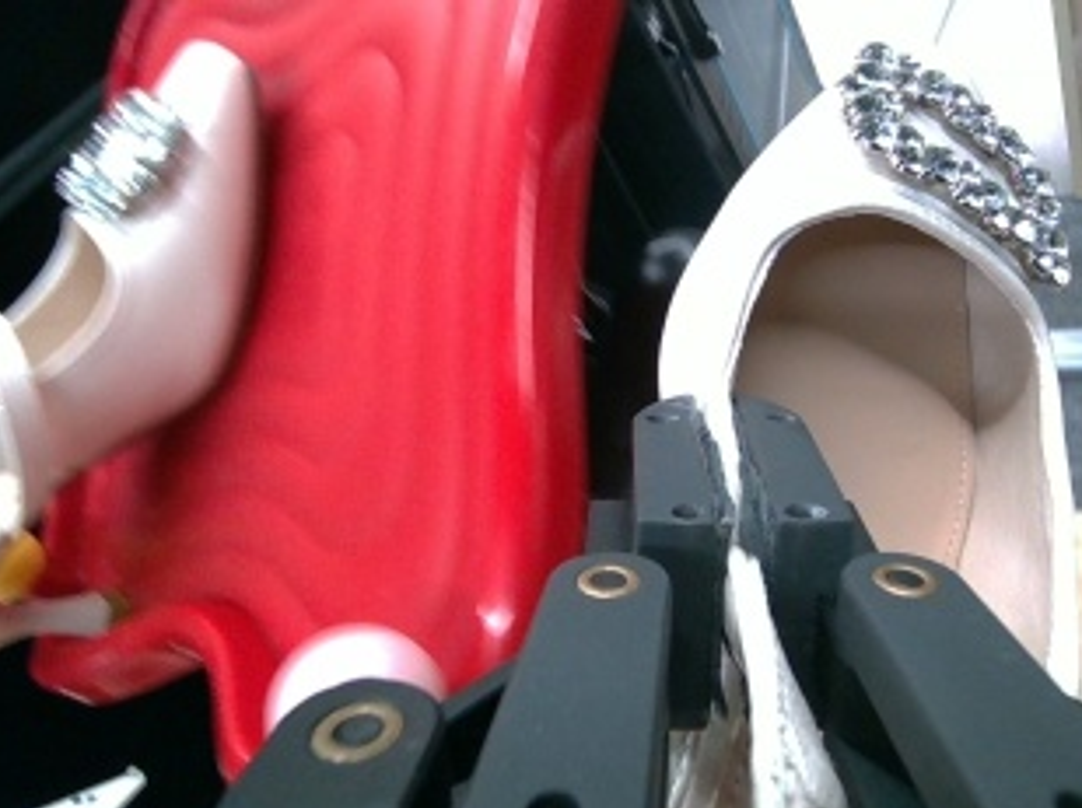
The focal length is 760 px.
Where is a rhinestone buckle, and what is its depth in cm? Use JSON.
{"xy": [117, 166], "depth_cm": 23.3}
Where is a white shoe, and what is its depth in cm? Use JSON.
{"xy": [856, 313], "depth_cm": 16.5}
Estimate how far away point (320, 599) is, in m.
0.213
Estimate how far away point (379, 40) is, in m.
0.228
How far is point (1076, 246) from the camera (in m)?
1.382
